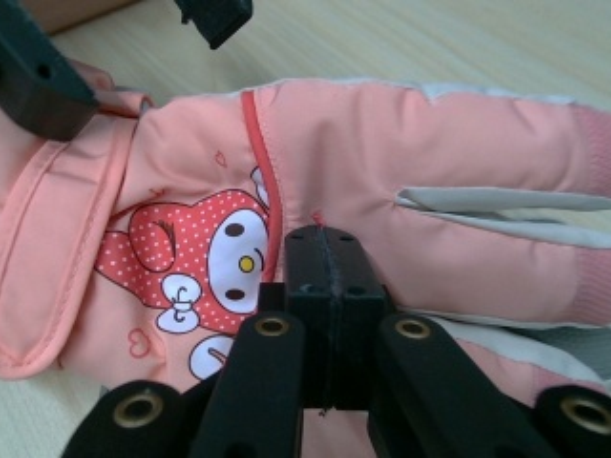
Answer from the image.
Input: Which is the far one, the glove at [407, 144] or the spot at pixel [172, 29]?
Output: the spot at pixel [172, 29]
Input: Depth of the spot at pixel [510, 369] from the viewer?
Output: 8.6 centimetres
Input: Work out how far the spot at pixel [489, 329] is from the camera's viewpoint.
Output: 9.5 centimetres
Input: need distance the glove at [407, 144] to the spot at pixel [495, 29]
Output: 21.2 centimetres
Input: How far into the scene is the spot at pixel [56, 312], counting from the camera?
Output: 10.5 centimetres
Input: If I'm looking through this camera, how far away is the spot at pixel [495, 29]?
Output: 26.4 centimetres
Input: How do the spot at pixel [610, 277] and the spot at pixel [495, 54] compare, which is closer to the camera?
Output: the spot at pixel [610, 277]
Input: Kindly provide the distance between the spot at pixel [610, 277] and the spot at pixel [489, 329].
Output: 2.6 centimetres
